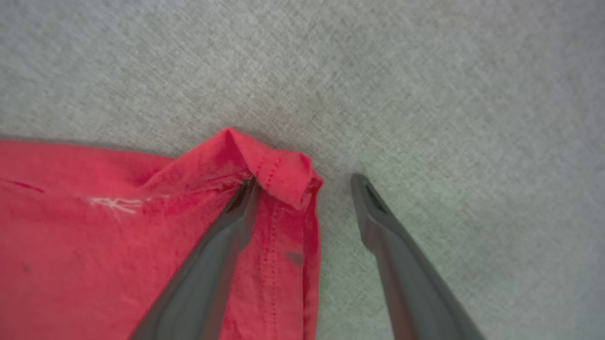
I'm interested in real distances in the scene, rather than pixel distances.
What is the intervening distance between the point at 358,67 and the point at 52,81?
3.91 inches

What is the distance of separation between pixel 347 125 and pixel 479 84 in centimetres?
5.3

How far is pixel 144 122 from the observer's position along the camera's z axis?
78mm

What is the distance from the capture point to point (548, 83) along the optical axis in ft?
0.29

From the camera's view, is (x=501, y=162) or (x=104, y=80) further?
(x=501, y=162)

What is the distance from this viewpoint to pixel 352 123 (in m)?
0.08

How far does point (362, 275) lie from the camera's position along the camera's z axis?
104 mm

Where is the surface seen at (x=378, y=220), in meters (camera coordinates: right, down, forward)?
(0.025, 0.017, 0.074)

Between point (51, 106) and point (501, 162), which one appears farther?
point (501, 162)

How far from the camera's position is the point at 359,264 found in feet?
0.33

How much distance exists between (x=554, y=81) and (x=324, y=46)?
0.319ft

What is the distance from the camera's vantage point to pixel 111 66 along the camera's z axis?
0.230 feet

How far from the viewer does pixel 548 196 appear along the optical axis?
10.5 centimetres

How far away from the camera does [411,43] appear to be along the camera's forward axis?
7.8 centimetres

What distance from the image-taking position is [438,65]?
8.1 centimetres

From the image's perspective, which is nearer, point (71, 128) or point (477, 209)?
point (71, 128)

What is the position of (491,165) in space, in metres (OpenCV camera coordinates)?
(0.080, 0.000, 0.095)

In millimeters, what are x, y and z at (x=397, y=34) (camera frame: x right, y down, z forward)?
(32, -44, 76)

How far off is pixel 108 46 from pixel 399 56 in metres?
0.09

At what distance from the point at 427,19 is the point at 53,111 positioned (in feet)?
0.42

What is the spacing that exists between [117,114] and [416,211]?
0.386 feet
